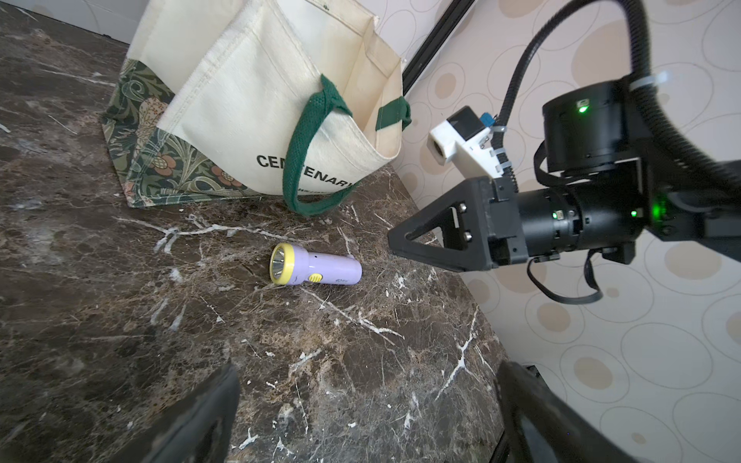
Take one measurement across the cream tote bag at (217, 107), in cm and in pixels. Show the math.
Actual size ≈ 31.9 cm
Endpoints: (109, 107), (408, 107)
Size in the image = 408 - 109 = 299 px
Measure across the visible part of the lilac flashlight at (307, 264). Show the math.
Actual size ≈ 11.9 cm
Endpoints: (270, 263), (361, 267)
Size in the image = sqrt((361 - 270)^2 + (267 - 263)^2) = 91 px
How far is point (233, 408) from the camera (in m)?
0.091
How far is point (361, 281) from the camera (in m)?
0.402
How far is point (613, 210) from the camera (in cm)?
20.5
